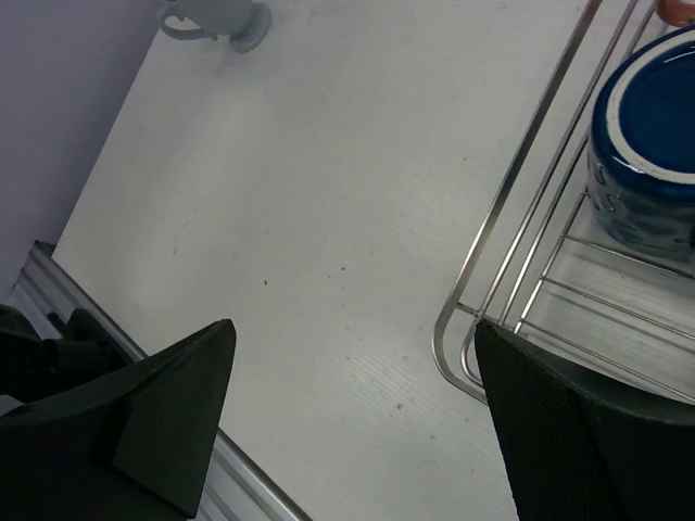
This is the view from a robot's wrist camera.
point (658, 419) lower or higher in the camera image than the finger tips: lower
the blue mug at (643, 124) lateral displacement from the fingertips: right by 4.8 inches
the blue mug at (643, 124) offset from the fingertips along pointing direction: 3.1 inches
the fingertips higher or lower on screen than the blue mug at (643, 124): lower
